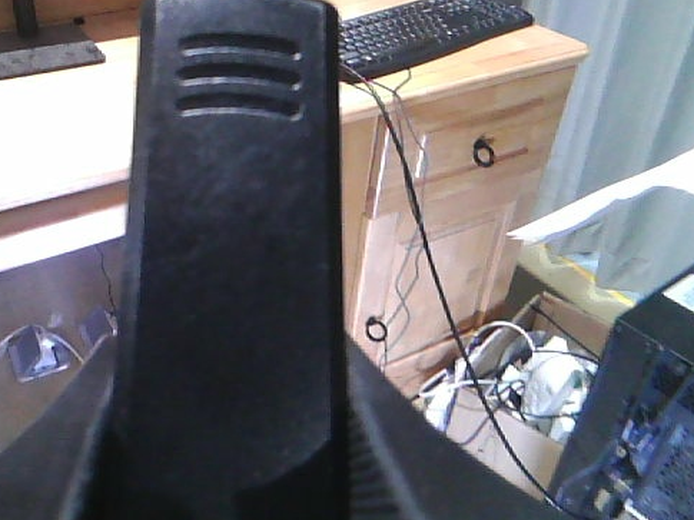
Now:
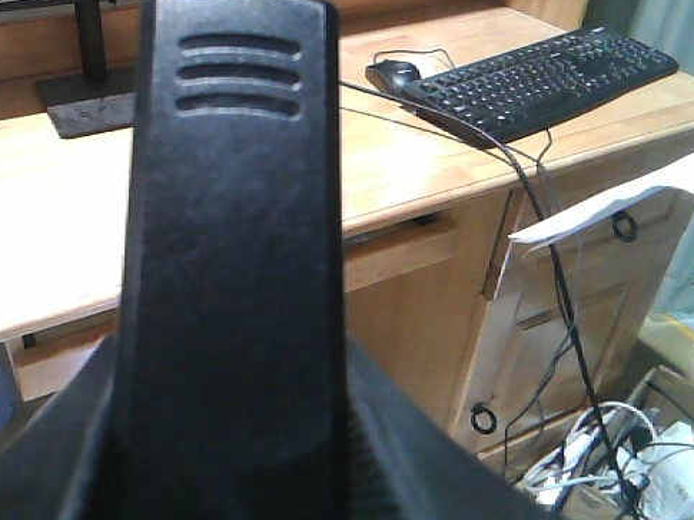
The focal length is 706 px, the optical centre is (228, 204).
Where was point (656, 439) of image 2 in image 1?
[534, 349]
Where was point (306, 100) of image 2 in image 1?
moved
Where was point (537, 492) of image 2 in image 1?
[430, 397]
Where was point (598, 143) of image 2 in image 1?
[450, 79]
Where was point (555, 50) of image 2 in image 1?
[428, 7]
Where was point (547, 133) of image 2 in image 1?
[408, 72]
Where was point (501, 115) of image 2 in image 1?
[369, 56]
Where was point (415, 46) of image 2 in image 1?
hidden
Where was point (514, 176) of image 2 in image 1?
[374, 104]
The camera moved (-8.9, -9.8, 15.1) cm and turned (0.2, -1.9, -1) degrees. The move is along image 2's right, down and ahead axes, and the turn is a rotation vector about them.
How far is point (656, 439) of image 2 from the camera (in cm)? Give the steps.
In image 1: (534, 349)
Lens distortion: small
With the camera's turn undone = (534, 349) rotated by (-0.2, 1.9, 1) degrees = (560, 359)
Shift in x = 560 − 656 = -96 px
Pixels from centre = 560 − 228 = 332 px
Depth = (focal length × move right − pixels from centre × move ahead) ÷ shift = (706 × (-8.9) − 332 × 15.1) ÷ (-96) = (-6283.4 − 5013.2) ÷ (-96) = -11296.6 ÷ (-96) = 117.7 cm
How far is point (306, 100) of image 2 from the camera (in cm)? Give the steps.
In image 1: it moved, so can't triangulate
Estimated depth ≈ 10.8 cm
